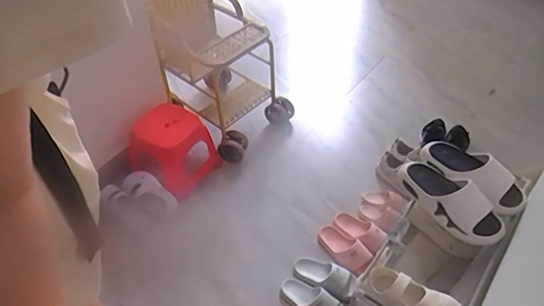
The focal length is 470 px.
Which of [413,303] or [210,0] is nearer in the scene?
[413,303]

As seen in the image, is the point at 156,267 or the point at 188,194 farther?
the point at 188,194

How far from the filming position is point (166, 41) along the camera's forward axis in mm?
2132

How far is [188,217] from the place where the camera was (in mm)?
1956

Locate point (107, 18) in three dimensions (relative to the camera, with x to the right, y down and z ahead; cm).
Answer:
(-9.2, -7.5, 26.2)

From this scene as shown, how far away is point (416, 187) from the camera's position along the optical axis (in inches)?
49.93

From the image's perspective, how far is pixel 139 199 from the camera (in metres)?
1.932

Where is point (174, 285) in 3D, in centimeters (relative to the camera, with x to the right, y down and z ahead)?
(-36.4, 49.5, 175.2)

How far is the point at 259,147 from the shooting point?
7.504ft

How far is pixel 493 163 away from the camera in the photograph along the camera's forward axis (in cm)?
130.0

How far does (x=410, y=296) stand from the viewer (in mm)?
1088

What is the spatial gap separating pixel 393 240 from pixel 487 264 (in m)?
0.272

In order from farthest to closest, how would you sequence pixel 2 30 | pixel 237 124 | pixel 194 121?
1. pixel 237 124
2. pixel 194 121
3. pixel 2 30

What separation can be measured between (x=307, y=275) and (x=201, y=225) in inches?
19.65

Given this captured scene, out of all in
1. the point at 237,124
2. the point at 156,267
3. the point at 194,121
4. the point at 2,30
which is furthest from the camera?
the point at 237,124

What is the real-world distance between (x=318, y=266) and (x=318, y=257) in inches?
1.56

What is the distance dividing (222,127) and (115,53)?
58.0 cm

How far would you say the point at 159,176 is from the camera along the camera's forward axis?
6.595 ft

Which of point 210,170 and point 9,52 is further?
point 210,170

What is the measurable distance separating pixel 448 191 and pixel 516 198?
0.186 metres

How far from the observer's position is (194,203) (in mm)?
2010

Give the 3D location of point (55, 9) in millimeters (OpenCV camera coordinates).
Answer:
(-115, -76, 249)

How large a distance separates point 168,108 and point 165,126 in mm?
103
